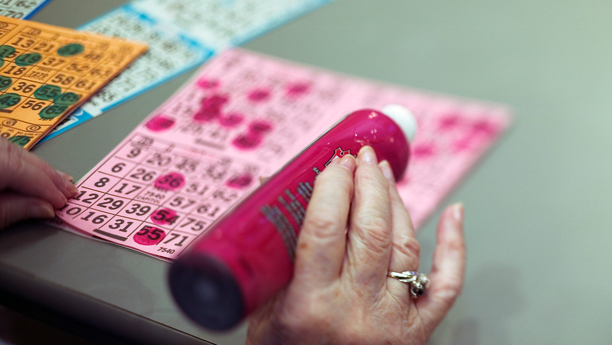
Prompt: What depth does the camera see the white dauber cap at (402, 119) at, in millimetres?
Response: Estimated at 401 millimetres.

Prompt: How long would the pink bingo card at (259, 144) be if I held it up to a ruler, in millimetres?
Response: 286 millimetres end to end.

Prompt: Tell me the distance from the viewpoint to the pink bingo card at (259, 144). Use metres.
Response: 0.458 metres from the camera.

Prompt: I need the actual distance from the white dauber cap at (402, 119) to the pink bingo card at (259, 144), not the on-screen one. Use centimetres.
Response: Somewhere around 10.1 centimetres.

